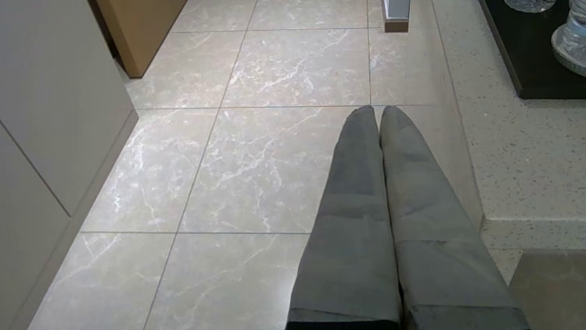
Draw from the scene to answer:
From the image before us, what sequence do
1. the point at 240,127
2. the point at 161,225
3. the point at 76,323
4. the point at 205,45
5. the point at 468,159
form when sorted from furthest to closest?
1. the point at 205,45
2. the point at 240,127
3. the point at 161,225
4. the point at 76,323
5. the point at 468,159

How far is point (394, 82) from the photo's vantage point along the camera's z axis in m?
1.93

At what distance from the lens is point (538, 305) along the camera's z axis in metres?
1.12

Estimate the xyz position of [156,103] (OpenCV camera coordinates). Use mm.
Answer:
(-564, -261, 1977)

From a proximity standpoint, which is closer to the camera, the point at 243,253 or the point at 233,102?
the point at 243,253

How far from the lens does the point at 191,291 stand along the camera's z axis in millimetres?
1308

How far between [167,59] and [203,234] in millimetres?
1118

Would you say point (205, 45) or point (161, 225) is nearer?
point (161, 225)

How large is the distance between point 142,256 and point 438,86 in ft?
3.72

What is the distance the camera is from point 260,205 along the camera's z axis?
4.982 feet

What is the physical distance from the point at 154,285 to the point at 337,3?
183.5cm

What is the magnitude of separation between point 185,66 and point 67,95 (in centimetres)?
81.8

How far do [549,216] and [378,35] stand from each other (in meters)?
2.03

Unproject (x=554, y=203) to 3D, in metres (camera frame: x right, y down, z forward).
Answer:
(0.202, 0.030, 0.339)

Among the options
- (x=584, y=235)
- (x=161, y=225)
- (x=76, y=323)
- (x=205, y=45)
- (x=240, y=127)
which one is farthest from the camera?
(x=205, y=45)

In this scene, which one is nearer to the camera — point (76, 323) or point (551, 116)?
point (551, 116)

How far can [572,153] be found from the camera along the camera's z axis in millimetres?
372

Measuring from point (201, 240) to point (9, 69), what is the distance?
67.4 centimetres

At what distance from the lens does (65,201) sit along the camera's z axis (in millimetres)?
1423

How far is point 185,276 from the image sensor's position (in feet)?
4.39

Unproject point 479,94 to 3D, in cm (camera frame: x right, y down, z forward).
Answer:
(18.7, -7.1, 44.1)

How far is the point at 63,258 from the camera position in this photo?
1419 millimetres

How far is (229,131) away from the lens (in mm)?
1808
